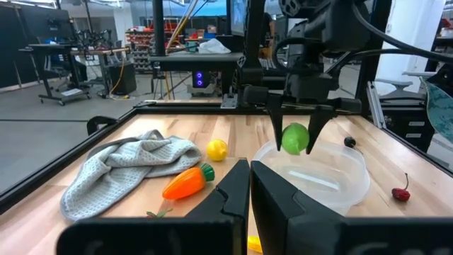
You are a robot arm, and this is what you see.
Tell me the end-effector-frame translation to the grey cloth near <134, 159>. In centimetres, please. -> 18.3 cm to the left; 13.8 cm down; 27.9 cm forward
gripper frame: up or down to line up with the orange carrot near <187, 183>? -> down
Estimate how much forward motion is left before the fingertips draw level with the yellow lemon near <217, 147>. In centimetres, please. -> 32.1 cm
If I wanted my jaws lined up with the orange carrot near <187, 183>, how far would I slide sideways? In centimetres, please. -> 7.4 cm to the left
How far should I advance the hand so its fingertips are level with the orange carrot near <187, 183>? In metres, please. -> 0.211 m
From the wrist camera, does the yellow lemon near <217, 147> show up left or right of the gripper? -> left
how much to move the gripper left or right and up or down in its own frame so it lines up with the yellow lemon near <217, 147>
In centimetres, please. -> 3.3 cm to the left; 13.4 cm down
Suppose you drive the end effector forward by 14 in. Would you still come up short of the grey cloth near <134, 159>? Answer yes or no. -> no
